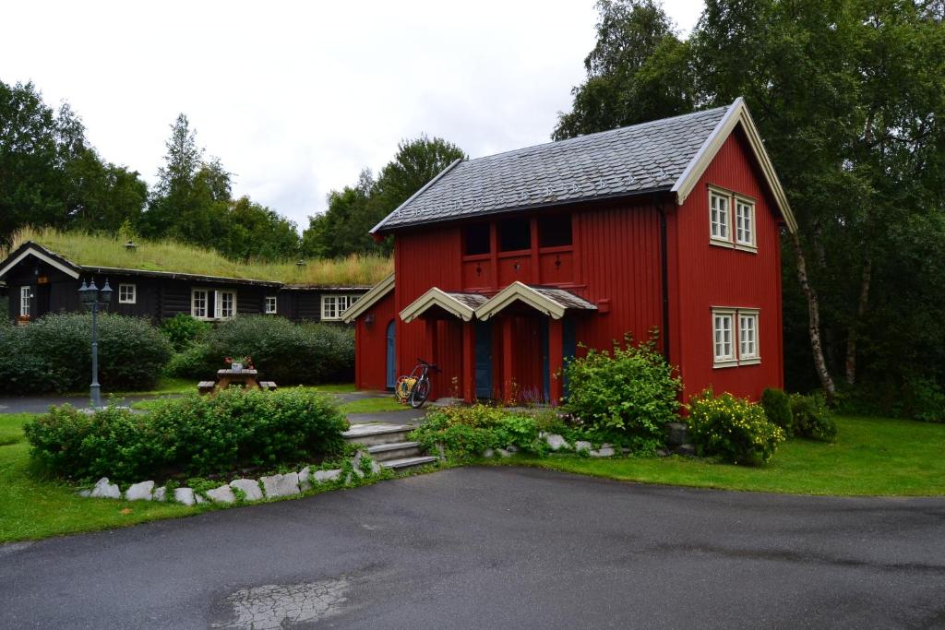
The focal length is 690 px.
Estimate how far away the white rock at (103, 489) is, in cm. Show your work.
Edge pixels: (90, 491), (121, 493)
Actual size ≈ 36.3 cm
Size in pixels = √((121 − 90)² + (493 − 491)²) = 31 px
Distance = focal length × actual size / size in pixels = 690 × 36.3 / 31 = 808.0 cm
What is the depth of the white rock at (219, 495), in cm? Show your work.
Edge pixels: (206, 494), (234, 494)
Actual size ≈ 33.8 cm
Size in pixels = 234 − 206 = 28 px
Distance = focal length × actual size / size in pixels = 690 × 33.8 / 28 = 832.9 cm
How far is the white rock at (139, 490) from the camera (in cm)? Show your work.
Edge pixels: (125, 493), (152, 493)
Actual size ≈ 32.4 cm
Size in pixels = 152 − 125 = 27 px
Distance = focal length × actual size / size in pixels = 690 × 32.4 / 27 = 828.0 cm
